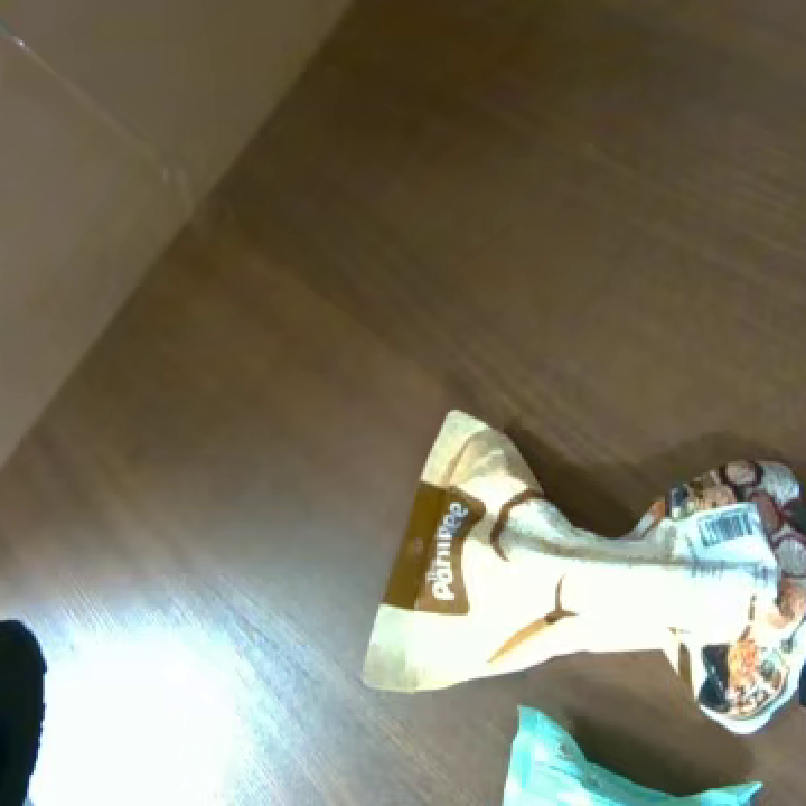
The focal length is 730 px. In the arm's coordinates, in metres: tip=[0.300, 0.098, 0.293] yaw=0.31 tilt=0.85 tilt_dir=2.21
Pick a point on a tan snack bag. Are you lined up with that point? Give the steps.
Tan snack bag: at (518, 592)
Spot straight below the gripper: (653, 658)
Offset right in the picture ≈ -0.059 m
Offset up in the picture ≈ 0.031 m
Picture right, in the arm's axes = (cos(yaw), sin(yaw)) = (cos(0.31), sin(0.31)) = (0.952, 0.305)
Picture up, in the arm's axes = (-sin(yaw), cos(yaw)) = (-0.305, 0.952)
Move = offset right * picture right + offset up * picture up = -0.059 * (0.952, 0.305) + 0.031 * (-0.305, 0.952) = (-0.066, 0.012) m
New position = tip + move = (0.300, 0.098) + (-0.066, 0.012) = (0.234, 0.110) m
Length of the move = sqrt((-0.066)^2 + 0.012^2) = 0.067 m
Lined up (within 0.02 m)? 0.067 >= 0.02, so no
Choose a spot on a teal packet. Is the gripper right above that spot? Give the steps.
Teal packet: at (542, 771)
Spot straight below the gripper: (653, 658)
Offset right in the picture ≈ -0.051 m
Offset up in the picture ≈ -0.052 m
Picture right, in the arm's axes = (cos(yaw), sin(yaw)) = (cos(0.31), sin(0.31)) = (0.952, 0.305)
Picture up, in the arm's axes = (-sin(yaw), cos(yaw)) = (-0.305, 0.952)
Move = offset right * picture right + offset up * picture up = -0.051 * (0.952, 0.305) + (-0.052) * (-0.305, 0.952) = (-0.033, -0.065) m
New position = tip + move = (0.300, 0.098) + (-0.033, -0.065) = (0.267, 0.033) m
Length of the move = sqrt((-0.033)^2 + (-0.065)^2) = 0.073 m
Lined up (within 0.02 m)? 0.073 >= 0.02, so no
